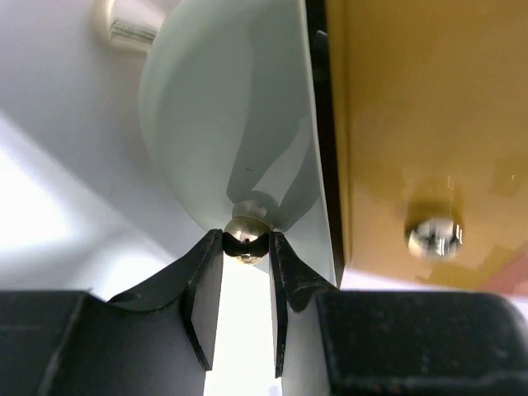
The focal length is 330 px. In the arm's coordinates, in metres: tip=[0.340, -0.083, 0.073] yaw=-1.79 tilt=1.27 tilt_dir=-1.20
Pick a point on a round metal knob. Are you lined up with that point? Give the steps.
Round metal knob: pixel (435, 238)
Where the gripper would land if it went straight down: (246, 237)
Gap right in the image: about 0.012 m
Gap up in the image: about 0.008 m
Image right, in the arm's axes = (cos(yaw), sin(yaw)) = (cos(-1.79), sin(-1.79)) = (-0.217, -0.976)
Image up, in the arm's axes = (-sin(yaw), cos(yaw)) = (0.976, -0.217)
Move = gap right * image right + gap up * image up = 0.012 * (-0.217, -0.976) + 0.008 * (0.976, -0.217) = (0.005, -0.013) m
Target = tip + move = (0.340, -0.083) + (0.005, -0.013) = (0.345, -0.096) m
Length of the move = sqrt(0.005^2 + (-0.013)^2) = 0.014 m
Lined up (within 0.02 m)? 0.014 < 0.02, so yes
